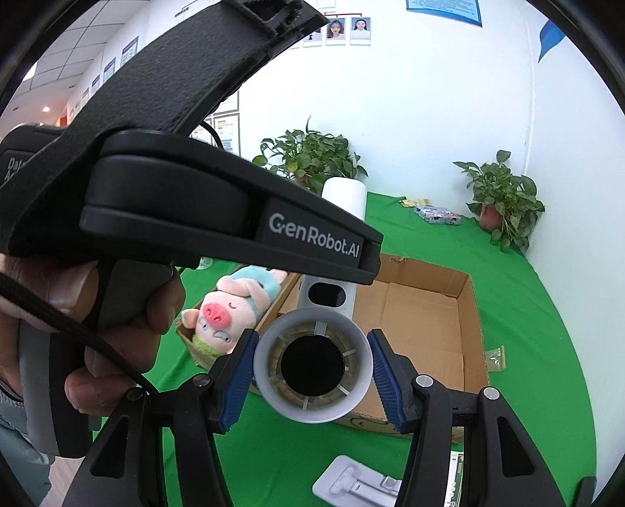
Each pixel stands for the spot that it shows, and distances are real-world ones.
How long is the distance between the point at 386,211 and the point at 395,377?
988 mm

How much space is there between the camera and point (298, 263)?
0.067 meters

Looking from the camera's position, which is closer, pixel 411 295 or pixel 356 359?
pixel 356 359

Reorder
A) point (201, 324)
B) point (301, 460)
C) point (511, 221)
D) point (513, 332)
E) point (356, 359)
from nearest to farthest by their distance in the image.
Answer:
point (356, 359)
point (301, 460)
point (201, 324)
point (513, 332)
point (511, 221)

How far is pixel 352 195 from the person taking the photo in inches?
5.90

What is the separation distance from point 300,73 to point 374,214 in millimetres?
891

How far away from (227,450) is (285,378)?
0.876ft

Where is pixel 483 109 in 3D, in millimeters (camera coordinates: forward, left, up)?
(722, -815, 773)

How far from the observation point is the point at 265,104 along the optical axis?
113.3 centimetres

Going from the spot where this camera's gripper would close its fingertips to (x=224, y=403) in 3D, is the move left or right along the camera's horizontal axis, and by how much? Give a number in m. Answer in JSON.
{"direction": "left", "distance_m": 0.031}

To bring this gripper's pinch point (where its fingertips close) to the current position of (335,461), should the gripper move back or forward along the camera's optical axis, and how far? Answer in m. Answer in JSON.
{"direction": "forward", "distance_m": 0.114}

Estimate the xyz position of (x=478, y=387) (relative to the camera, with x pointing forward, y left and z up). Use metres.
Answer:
(0.272, -0.254, -0.179)

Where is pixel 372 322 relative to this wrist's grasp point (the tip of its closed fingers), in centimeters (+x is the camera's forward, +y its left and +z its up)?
(32.6, -11.7, -6.6)

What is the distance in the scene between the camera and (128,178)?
0.110 feet

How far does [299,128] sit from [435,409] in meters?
1.381

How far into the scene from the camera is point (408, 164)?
1054mm

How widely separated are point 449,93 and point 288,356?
1.281m

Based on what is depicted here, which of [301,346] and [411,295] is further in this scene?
[411,295]

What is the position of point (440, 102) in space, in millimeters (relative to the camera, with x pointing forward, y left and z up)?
(810, -604, 800)

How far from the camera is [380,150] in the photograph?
107.2cm

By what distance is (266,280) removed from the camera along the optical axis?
1.358 feet

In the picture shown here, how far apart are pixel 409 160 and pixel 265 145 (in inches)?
28.97

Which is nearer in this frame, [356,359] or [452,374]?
[356,359]

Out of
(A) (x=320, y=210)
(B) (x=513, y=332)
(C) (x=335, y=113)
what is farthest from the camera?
(C) (x=335, y=113)

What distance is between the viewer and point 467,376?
1.050 feet

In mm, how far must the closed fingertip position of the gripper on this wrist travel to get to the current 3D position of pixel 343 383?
32

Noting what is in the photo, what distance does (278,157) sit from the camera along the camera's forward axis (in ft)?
3.651
